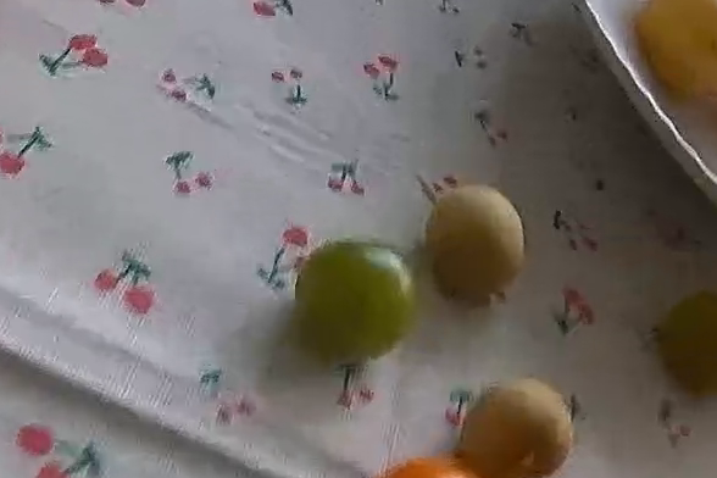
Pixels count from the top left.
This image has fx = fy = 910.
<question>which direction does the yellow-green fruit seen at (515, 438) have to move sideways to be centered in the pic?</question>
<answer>left</answer>
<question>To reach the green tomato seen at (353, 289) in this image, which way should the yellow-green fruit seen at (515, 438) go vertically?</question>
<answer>up</answer>
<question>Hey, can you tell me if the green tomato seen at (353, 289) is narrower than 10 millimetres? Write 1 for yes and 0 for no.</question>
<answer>0</answer>
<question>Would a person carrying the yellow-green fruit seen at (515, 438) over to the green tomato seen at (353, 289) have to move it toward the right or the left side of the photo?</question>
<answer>left</answer>
